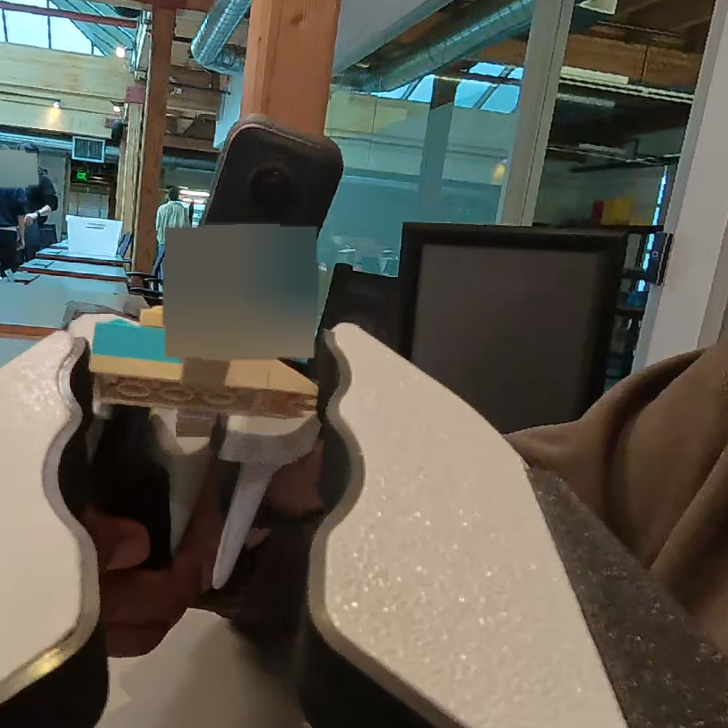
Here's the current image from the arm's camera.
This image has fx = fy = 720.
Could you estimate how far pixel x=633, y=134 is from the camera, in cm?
about 494.6cm
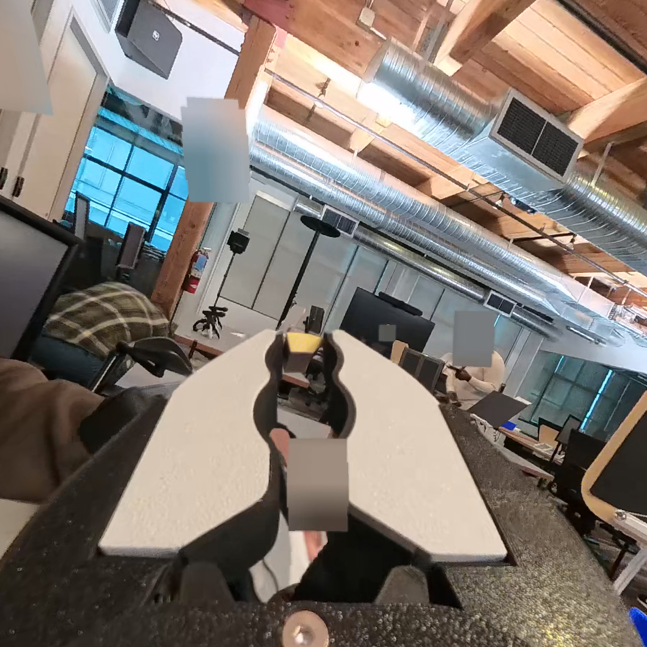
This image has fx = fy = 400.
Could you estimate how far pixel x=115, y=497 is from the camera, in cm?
about 6.6cm
